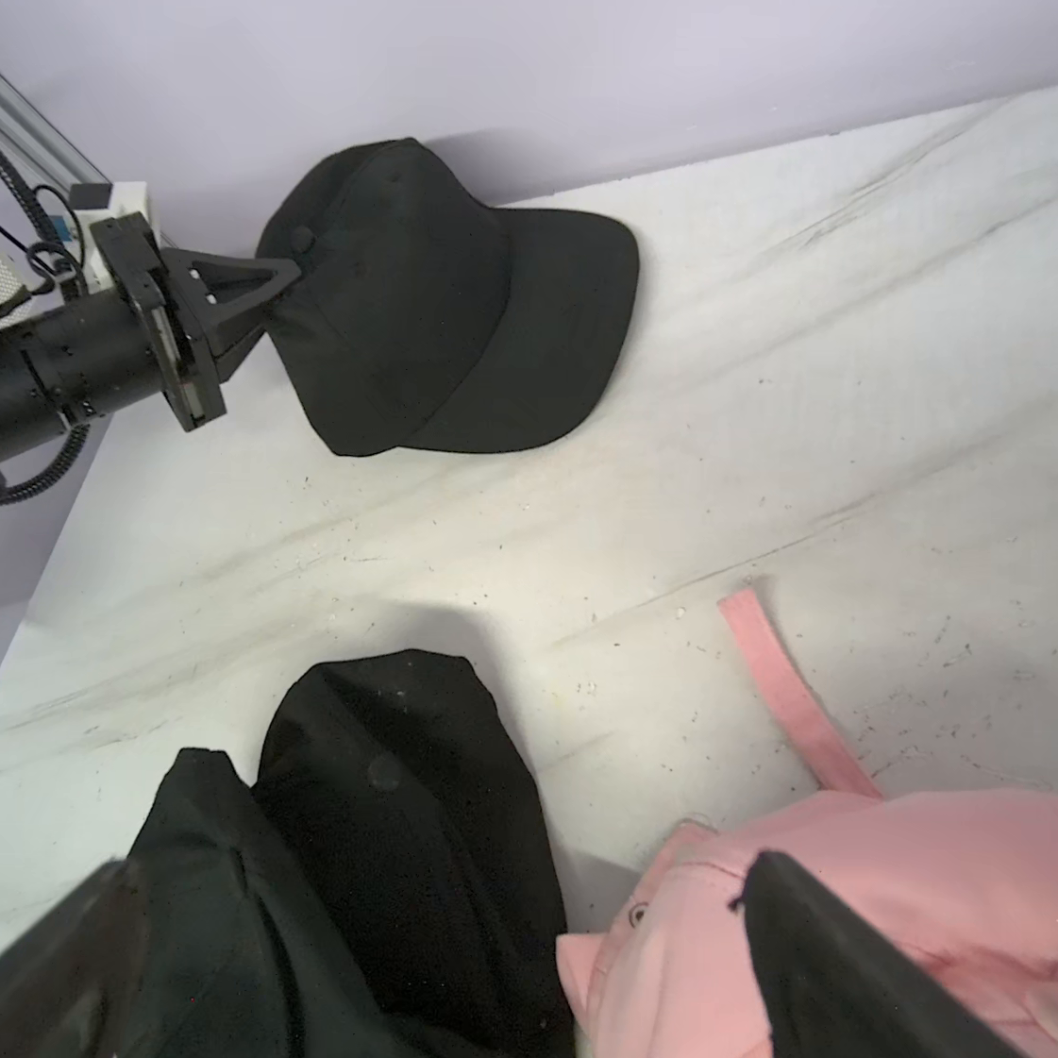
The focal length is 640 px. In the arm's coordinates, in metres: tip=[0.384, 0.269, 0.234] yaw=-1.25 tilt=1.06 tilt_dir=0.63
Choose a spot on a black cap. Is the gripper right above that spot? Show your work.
Black cap: at (450, 323)
Spot straight below the gripper: (637, 908)
Offset right in the picture ≈ -0.079 m
Offset up in the picture ≈ 0.300 m
Picture right, in the arm's axes = (cos(yaw), sin(yaw)) = (cos(-1.25), sin(-1.25)) = (0.315, -0.949)
Picture up, in the arm's axes = (-sin(yaw), cos(yaw)) = (0.949, 0.315)
Move = offset right · picture right + offset up · picture up = -0.079 · (0.315, -0.949) + 0.300 · (0.949, 0.315) = (0.260, 0.169) m
Goal = tip + move = (0.384, 0.269) + (0.260, 0.169) = (0.644, 0.438) m
Length of the move = √(0.260² + 0.169²) = 0.310 m
Lined up (within 0.02 m)? 0.310 ≥ 0.02, so no
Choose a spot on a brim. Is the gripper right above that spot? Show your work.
Brim: at (538, 378)
Spot straight below the gripper: (637, 908)
Offset right in the picture ≈ -0.037 m
Offset up in the picture ≈ 0.268 m
Picture right, in the arm's axes = (cos(yaw), sin(yaw)) = (cos(-1.25), sin(-1.25)) = (0.315, -0.949)
Picture up, in the arm's axes = (-sin(yaw), cos(yaw)) = (0.949, 0.315)
Move = offset right · picture right + offset up · picture up = -0.037 · (0.315, -0.949) + 0.268 · (0.949, 0.315) = (0.243, 0.120) m
Goal = tip + move = (0.384, 0.269) + (0.243, 0.120) = (0.627, 0.389) m
Length of the move = √(0.243² + 0.120²) = 0.271 m
Lined up (within 0.02 m)? 0.271 ≥ 0.02, so no
